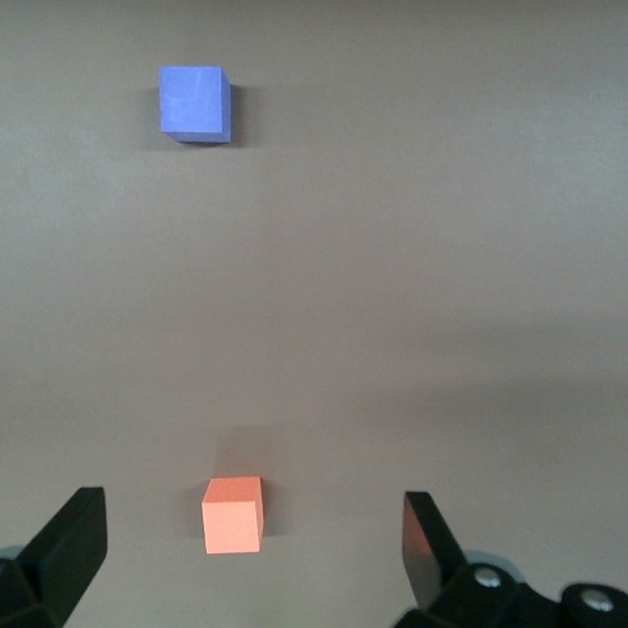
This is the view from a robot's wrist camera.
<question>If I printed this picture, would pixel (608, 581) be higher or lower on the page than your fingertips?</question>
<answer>Lower.</answer>
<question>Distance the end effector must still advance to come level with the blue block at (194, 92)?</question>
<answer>About 34.2 centimetres.</answer>
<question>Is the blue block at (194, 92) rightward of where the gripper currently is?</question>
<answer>No.</answer>
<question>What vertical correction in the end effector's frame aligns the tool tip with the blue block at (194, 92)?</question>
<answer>Up: 23.3 centimetres.</answer>
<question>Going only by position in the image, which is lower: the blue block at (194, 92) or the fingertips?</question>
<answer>The fingertips.</answer>
